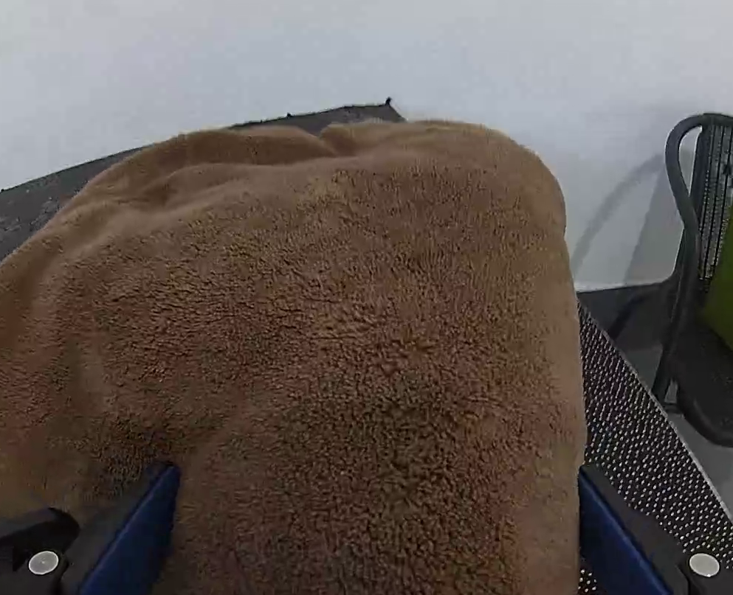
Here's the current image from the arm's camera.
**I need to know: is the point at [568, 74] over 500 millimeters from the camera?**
Yes.

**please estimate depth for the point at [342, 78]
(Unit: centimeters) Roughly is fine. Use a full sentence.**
Relative to the camera, the point at [342, 78] sits at a depth of 61 centimeters.

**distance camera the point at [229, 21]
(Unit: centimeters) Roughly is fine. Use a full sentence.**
The camera is separated from the point at [229, 21] by 53 centimeters.

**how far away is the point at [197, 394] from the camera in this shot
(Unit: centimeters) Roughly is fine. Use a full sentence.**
The z-distance from the camera to the point at [197, 394] is 10 centimeters.

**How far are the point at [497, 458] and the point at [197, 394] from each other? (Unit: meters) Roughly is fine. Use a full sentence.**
The vector from the point at [497, 458] to the point at [197, 394] has a length of 0.07 meters.

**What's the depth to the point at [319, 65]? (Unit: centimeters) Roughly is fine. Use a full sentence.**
In camera coordinates, the point at [319, 65] has a depth of 59 centimeters.

